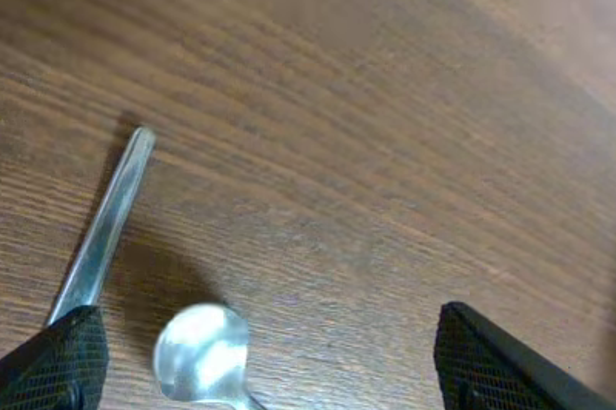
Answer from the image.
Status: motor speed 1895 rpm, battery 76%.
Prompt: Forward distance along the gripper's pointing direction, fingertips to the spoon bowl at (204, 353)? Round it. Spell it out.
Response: Three centimetres.

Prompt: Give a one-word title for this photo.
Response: Cutlery

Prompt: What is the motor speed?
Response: The motor speed is 1895 rpm.

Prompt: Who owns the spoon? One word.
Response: Unknown

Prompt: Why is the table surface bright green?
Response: It isn't green; the surface is brown with a wood grain.

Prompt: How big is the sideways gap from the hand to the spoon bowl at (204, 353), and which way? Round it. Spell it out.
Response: Left by two centimetres.

